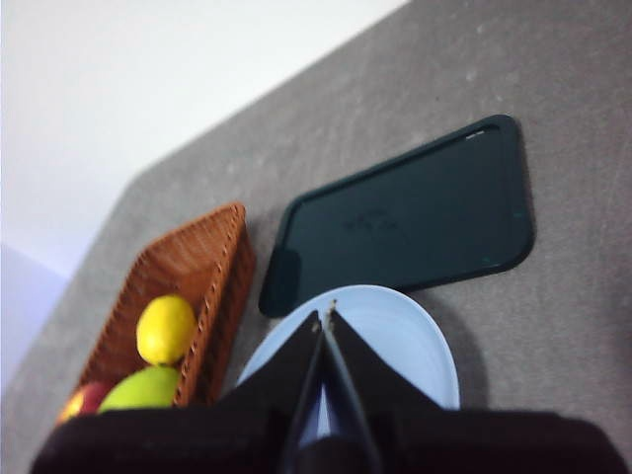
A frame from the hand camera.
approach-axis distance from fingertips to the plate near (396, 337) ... 0.181 m
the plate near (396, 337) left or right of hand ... Right
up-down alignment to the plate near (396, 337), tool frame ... 0.121 m down
